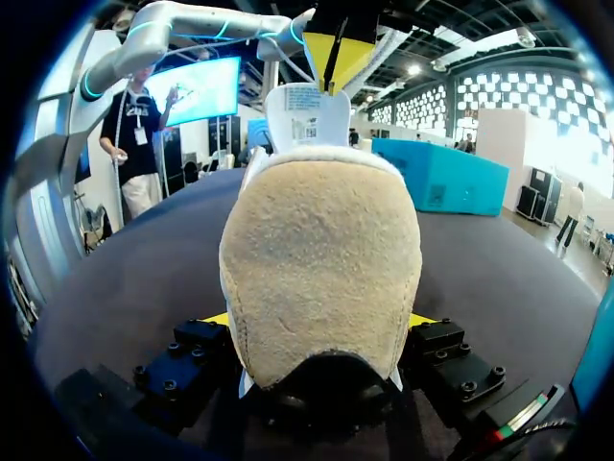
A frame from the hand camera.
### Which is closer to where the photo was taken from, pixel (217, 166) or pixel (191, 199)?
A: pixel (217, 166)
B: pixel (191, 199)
B

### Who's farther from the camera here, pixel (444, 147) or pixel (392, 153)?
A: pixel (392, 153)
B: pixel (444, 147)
A

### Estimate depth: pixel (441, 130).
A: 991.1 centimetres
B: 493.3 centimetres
B

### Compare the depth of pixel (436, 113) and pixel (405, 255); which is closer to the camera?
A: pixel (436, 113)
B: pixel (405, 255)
B

